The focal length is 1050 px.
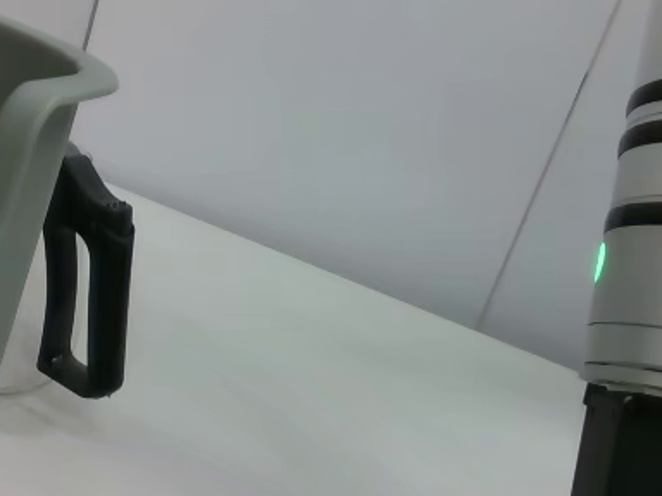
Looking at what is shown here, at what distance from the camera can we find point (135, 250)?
76.1 cm

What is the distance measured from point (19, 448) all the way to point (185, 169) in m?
0.469

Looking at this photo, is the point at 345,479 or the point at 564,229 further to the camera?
the point at 564,229

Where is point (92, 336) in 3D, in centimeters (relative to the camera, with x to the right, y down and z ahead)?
(-10.9, 4.0, 47.3)

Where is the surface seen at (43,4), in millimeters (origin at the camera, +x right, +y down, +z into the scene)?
(-221, -188, 813)

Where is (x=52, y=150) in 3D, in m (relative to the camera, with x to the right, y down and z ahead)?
(-0.063, -0.022, 0.236)

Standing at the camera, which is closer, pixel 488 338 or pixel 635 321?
pixel 635 321

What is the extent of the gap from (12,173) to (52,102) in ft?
0.057

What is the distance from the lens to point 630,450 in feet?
0.906

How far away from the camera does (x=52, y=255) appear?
1.559 ft

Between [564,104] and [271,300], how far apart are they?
28.1 cm

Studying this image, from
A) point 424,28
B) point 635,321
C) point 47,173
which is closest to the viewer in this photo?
point 47,173

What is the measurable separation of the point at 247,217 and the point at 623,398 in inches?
25.28

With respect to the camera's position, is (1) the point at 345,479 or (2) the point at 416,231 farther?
(2) the point at 416,231

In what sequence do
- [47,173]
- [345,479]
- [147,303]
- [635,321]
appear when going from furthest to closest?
[147,303] → [345,479] → [635,321] → [47,173]

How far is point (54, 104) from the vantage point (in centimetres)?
21.7

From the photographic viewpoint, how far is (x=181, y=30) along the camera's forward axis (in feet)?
2.859

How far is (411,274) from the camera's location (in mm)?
891

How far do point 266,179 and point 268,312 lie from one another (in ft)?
0.622

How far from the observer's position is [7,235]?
221 millimetres

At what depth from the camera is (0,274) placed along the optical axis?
0.242 m

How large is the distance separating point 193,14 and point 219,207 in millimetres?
160

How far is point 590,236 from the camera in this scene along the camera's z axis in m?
0.861
